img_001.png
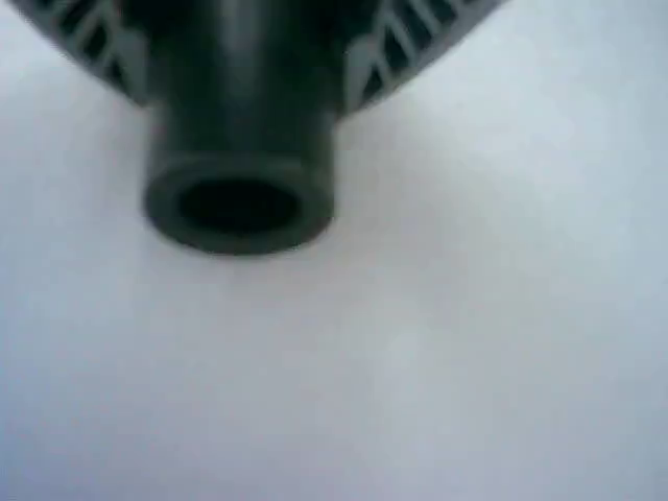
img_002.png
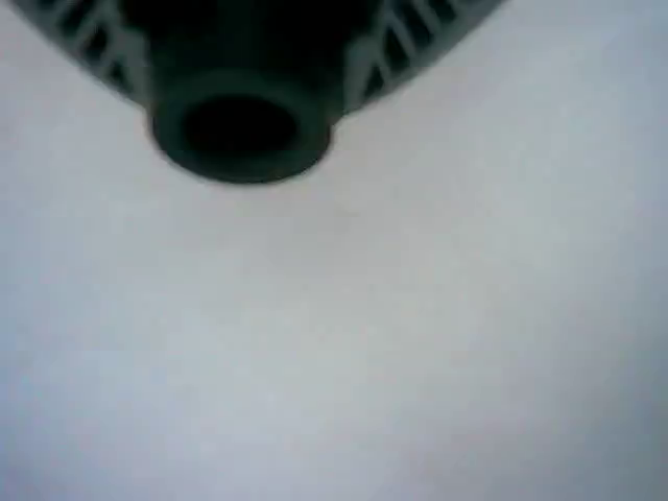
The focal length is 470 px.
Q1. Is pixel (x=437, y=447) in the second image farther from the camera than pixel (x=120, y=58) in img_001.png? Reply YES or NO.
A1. YES

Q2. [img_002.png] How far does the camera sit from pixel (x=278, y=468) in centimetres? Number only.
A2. 17

